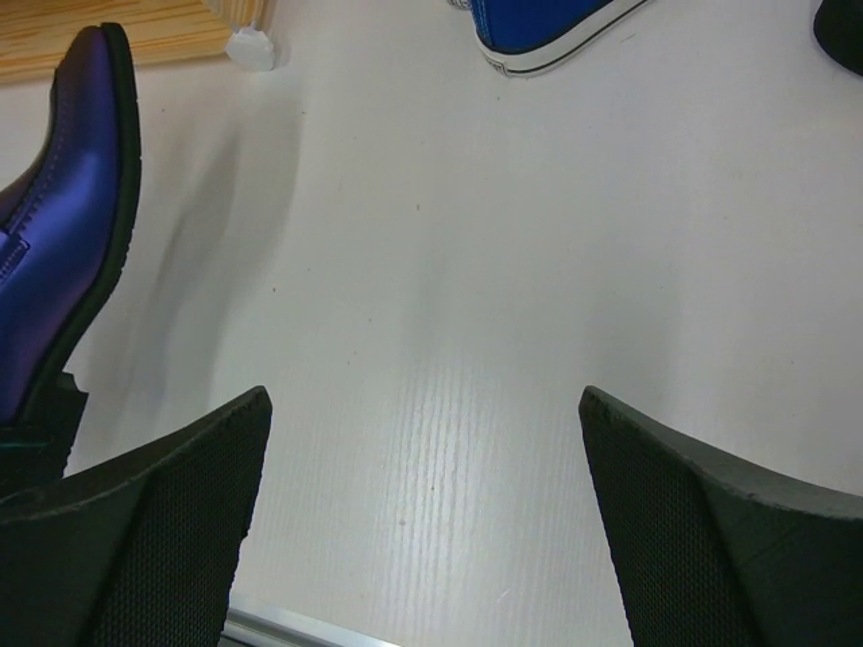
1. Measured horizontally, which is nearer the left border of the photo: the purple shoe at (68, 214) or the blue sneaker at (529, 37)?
the purple shoe
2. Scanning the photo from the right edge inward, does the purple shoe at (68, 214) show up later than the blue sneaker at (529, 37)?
yes
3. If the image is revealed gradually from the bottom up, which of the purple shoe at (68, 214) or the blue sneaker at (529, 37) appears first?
the purple shoe
